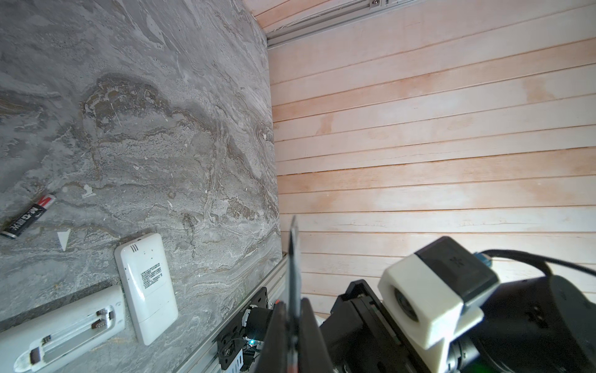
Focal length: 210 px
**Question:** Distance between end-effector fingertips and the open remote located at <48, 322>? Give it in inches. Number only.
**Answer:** 9.6

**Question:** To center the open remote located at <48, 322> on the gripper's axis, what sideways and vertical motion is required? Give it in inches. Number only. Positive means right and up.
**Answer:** (-8.6, -3.7)

